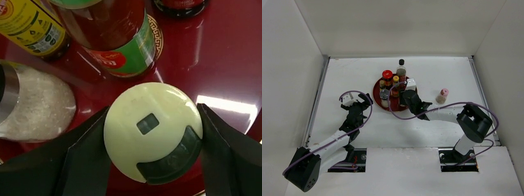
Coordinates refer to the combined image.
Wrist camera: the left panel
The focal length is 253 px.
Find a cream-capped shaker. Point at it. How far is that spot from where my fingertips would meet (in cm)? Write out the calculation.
Where the fingertips would meet: at (156, 110), depth: about 14.9 cm
Cream-capped shaker: at (152, 141), depth: about 12.0 cm
Ahead = object depth - fingertip depth = 12.0 - 14.9 = -2.9 cm
Right of the fingertips: about -0.1 cm
Down from the fingertips: about 1.1 cm
Distance = sqrt(ahead^2 + right^2 + down^2) = sqrt((-2.9)^2 + (-0.1)^2 + 1.1^2) = 3.1 cm
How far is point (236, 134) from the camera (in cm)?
9.6
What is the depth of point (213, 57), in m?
0.240
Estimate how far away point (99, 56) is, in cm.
17.3
